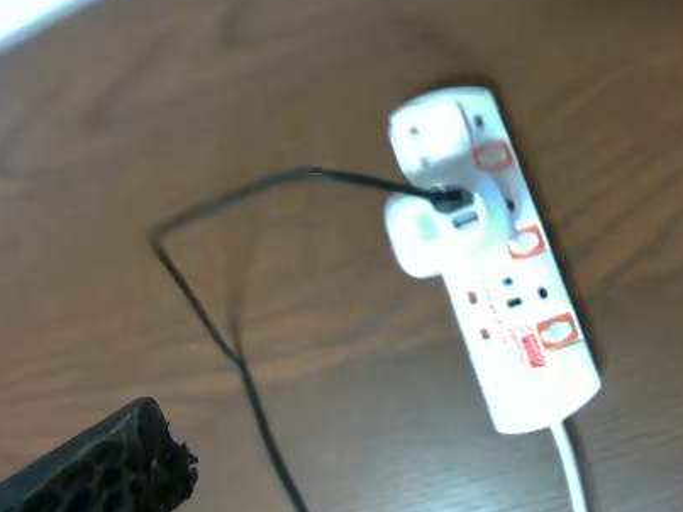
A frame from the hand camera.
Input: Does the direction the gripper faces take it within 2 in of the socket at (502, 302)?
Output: no
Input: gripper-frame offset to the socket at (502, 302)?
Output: right 1.7 in, then down 4.1 in, then forward 7.9 in
